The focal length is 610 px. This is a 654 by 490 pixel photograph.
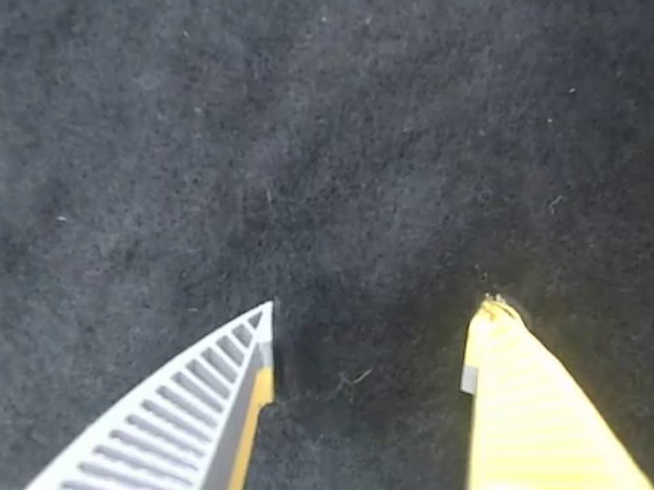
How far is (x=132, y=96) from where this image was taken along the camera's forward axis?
0.417 feet

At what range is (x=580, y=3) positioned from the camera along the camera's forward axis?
0.124m

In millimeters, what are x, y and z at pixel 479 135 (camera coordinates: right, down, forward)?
(32, -23, 128)

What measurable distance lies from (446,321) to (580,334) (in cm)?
2.9

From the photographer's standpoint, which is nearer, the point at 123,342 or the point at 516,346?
the point at 516,346

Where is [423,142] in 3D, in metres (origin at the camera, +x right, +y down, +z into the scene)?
(0.020, -0.022, 0.128)

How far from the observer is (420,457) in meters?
0.139

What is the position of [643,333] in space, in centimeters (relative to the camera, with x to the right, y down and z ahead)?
(6.8, 1.9, 13.5)

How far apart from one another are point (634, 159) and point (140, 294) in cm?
10.8

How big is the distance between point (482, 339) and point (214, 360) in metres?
0.049

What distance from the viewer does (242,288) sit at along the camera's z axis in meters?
0.133

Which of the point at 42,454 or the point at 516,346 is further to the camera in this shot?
the point at 42,454

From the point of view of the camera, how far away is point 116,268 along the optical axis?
0.132 meters

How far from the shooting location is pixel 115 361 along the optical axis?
0.444ft

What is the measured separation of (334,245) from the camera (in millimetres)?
131

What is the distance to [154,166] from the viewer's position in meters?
0.129

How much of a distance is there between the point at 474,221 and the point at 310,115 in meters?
0.041

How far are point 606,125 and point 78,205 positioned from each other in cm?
11.2

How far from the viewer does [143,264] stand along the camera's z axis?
13.2cm

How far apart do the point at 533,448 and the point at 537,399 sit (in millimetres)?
11
